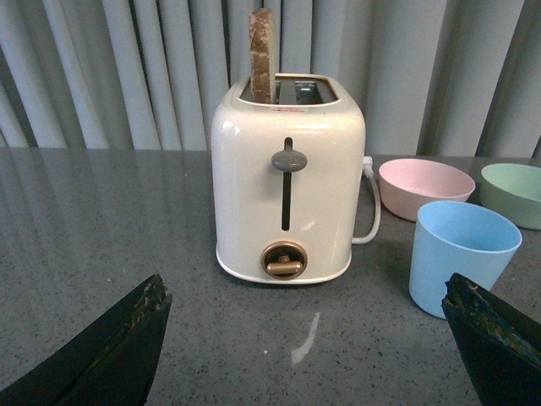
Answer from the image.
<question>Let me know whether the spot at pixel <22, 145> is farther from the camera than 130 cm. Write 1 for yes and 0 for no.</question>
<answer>0</answer>
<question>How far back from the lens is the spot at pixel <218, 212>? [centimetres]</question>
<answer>Approx. 28.7 cm.</answer>
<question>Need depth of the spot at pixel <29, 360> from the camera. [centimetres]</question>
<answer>Approx. 24.6 cm.</answer>
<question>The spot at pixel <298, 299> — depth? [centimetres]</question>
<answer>Approx. 30.3 cm.</answer>
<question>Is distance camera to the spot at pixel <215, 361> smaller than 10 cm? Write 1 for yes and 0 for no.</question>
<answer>0</answer>
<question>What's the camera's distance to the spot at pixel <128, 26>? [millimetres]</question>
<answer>Approx. 521 mm.</answer>
